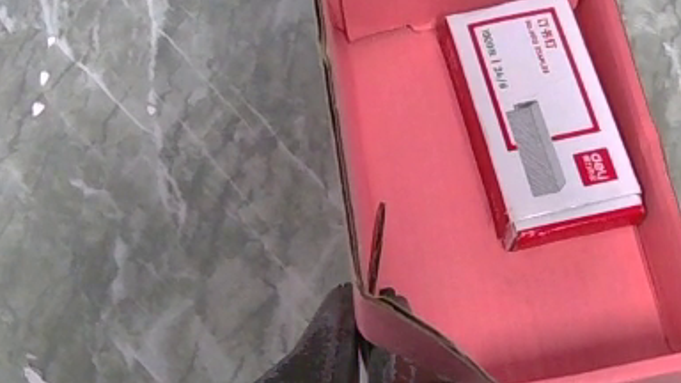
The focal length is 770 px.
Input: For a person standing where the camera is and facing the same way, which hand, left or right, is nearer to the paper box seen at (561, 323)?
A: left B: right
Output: B: right
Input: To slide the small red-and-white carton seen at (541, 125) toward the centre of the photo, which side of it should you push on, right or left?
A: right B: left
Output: A: right
